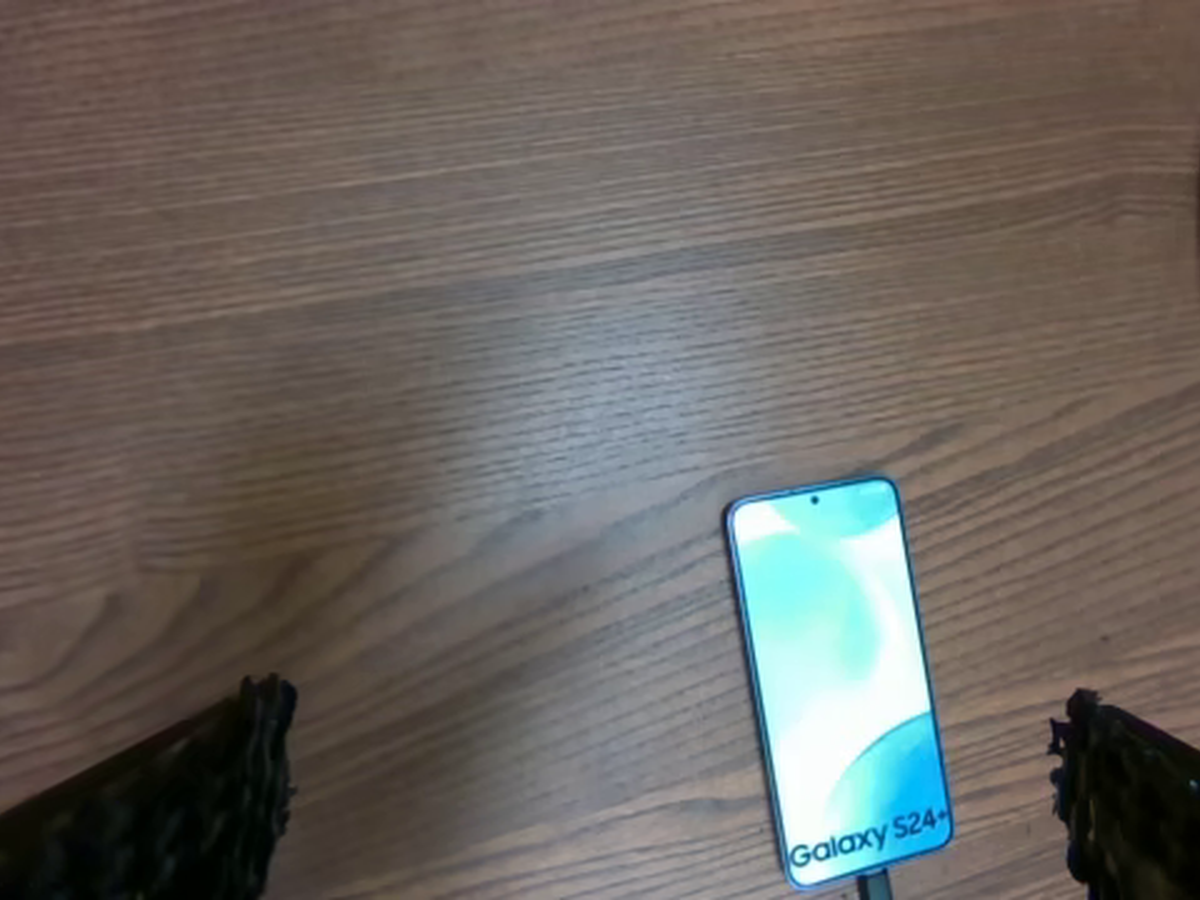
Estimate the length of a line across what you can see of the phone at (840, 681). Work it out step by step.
Real size: about 7.2 cm
Edge pixels: (756, 695), (926, 667)
Size in the image = sqrt((926 - 756)^2 + (695 - 667)^2) = 172 px
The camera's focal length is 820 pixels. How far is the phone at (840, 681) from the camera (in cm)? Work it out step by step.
Depth = focal length * real size / size in the image = 820 * 7.2 / 172 = 34.3 cm
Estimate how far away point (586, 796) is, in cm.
30.7
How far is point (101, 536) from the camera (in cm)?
27.4
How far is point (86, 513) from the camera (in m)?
0.274
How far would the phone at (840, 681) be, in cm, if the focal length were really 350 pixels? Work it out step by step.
Depth = focal length * real size / size in the image = 350 * 7.2 / 172 = 14.7 cm
